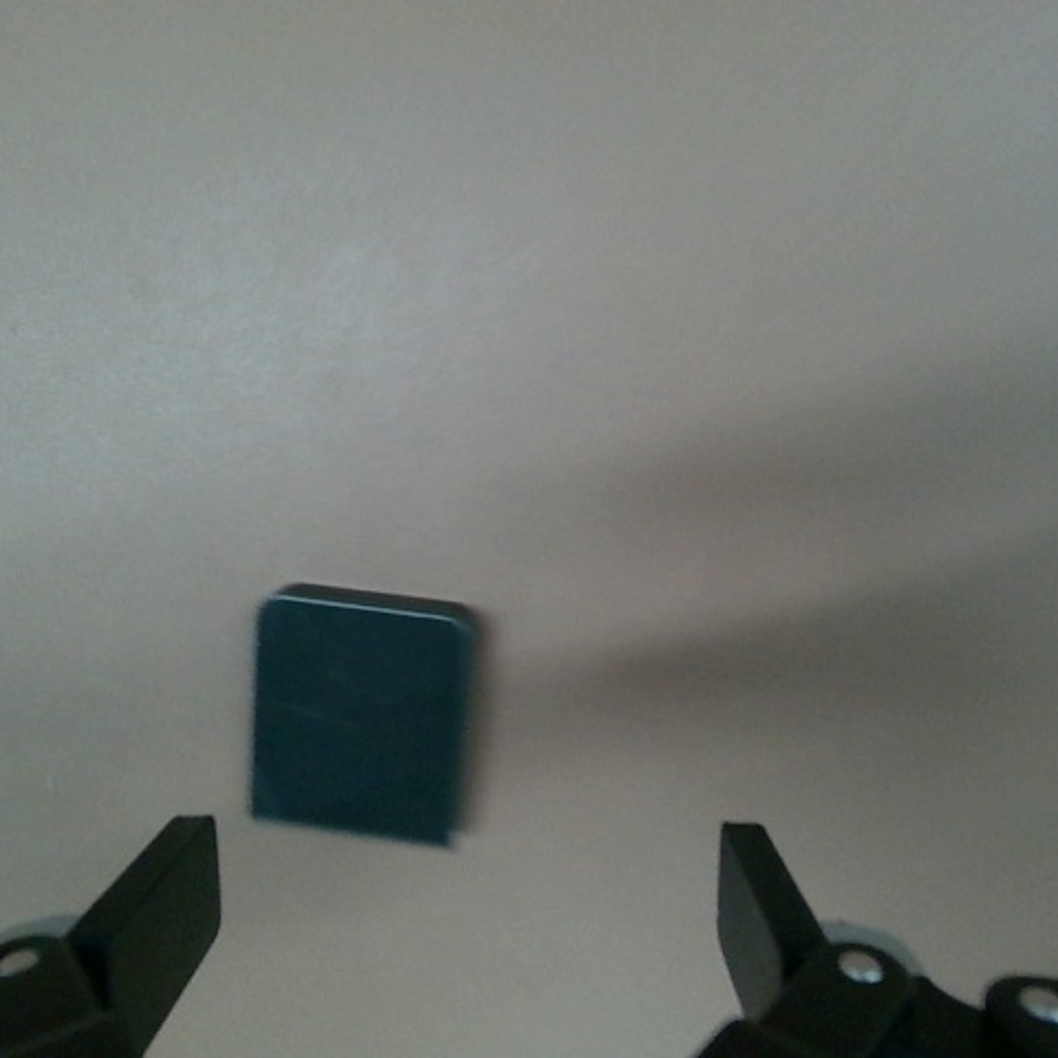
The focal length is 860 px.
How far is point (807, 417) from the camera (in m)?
0.266
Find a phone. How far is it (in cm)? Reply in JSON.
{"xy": [362, 713], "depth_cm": 27.9}
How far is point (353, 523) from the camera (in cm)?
28.5
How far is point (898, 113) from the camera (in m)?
0.249
